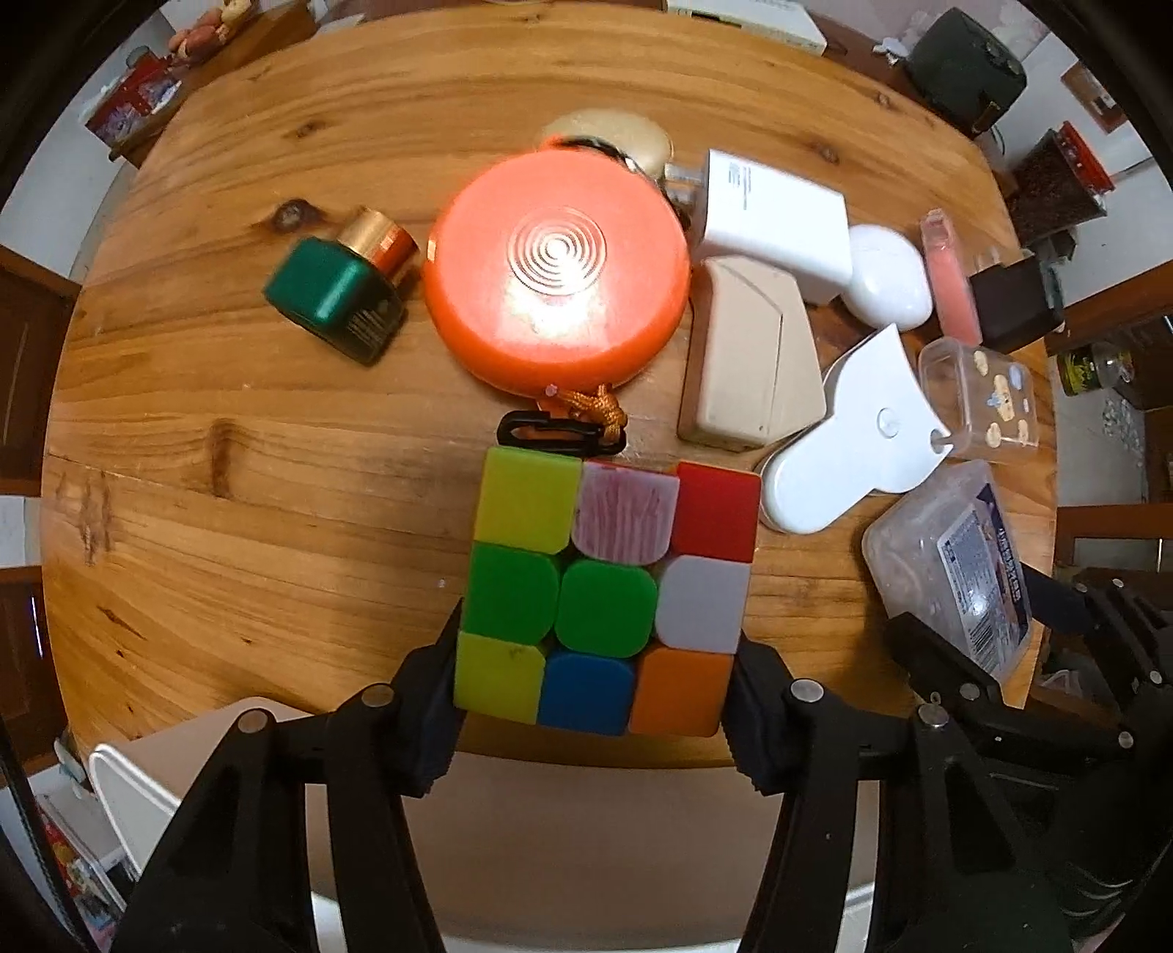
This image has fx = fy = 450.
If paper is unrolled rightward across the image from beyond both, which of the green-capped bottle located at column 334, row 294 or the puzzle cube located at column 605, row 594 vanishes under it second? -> the puzzle cube
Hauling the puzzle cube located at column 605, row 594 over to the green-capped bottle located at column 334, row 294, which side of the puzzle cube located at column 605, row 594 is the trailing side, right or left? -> right
